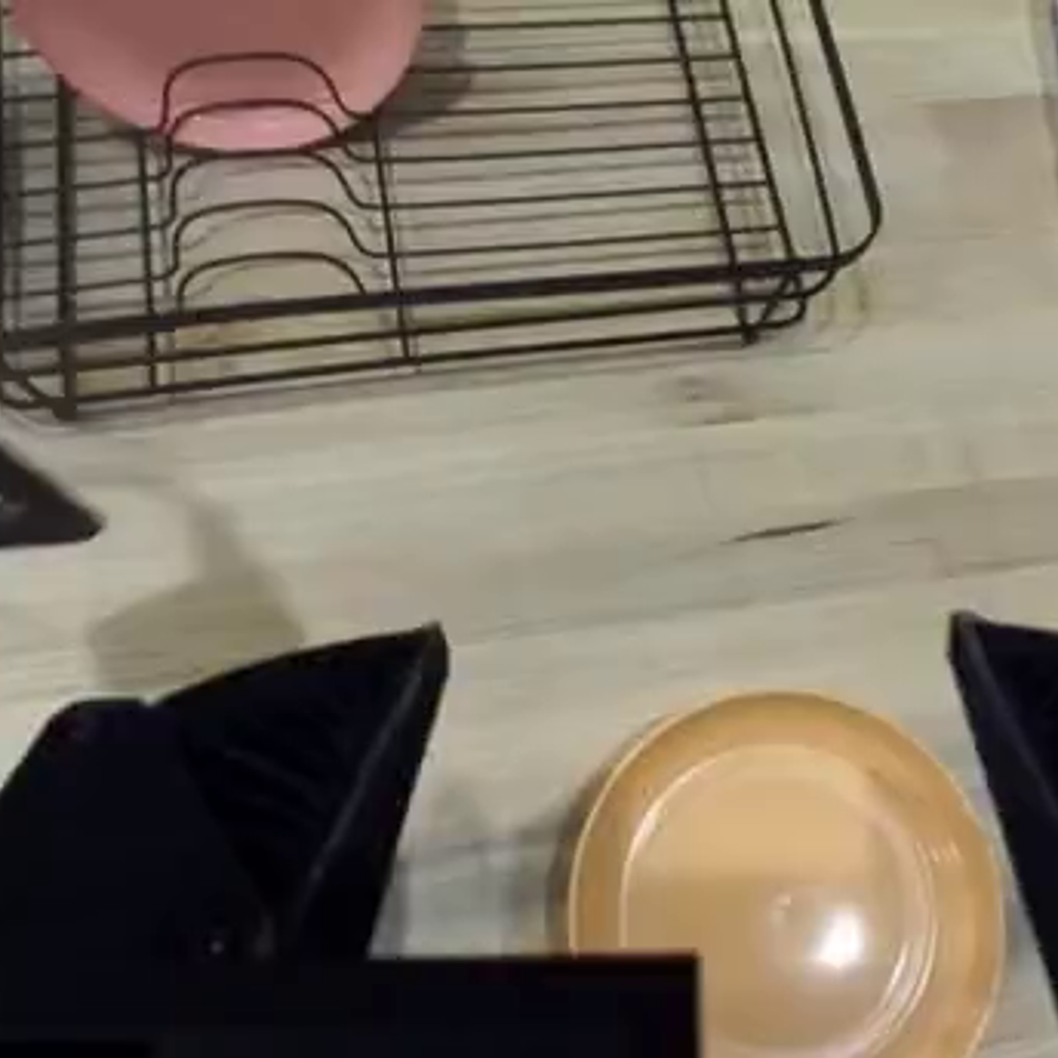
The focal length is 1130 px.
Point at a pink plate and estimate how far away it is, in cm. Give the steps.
Location: (152, 59)
Edge pixels: (59, 75), (401, 75)
Span in pixels = 401 - 59 = 342 px
Real span ≈ 15.1 cm
Depth = focal length * real span / span in pixels = 1130 * 15.1 / 342 = 49.9 cm
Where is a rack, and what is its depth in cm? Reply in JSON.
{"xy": [601, 189], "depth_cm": 58.0}
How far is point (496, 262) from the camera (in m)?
0.56
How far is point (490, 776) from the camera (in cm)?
47.4
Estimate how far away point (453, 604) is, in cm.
49.7
